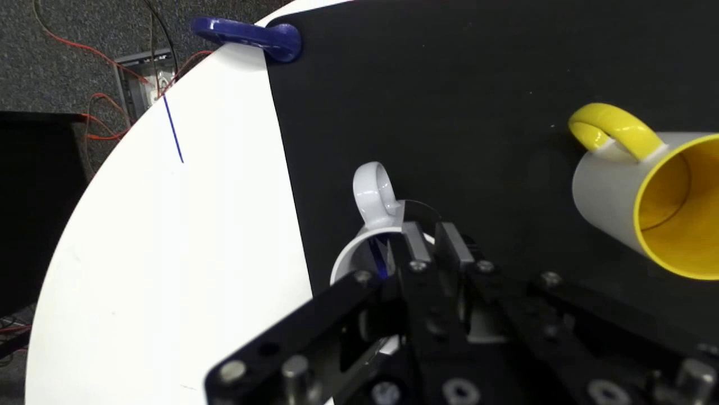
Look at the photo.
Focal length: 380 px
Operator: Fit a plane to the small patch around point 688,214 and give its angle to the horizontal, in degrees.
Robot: Roughly 87 degrees.
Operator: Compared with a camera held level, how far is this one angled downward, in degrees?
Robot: Roughly 75 degrees.
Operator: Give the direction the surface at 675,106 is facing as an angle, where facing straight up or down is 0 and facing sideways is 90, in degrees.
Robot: Roughly 1 degree.
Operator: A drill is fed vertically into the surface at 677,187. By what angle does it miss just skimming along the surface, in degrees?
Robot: Roughly 83 degrees.
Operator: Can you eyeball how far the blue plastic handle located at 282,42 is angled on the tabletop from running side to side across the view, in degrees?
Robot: Roughly 3 degrees.
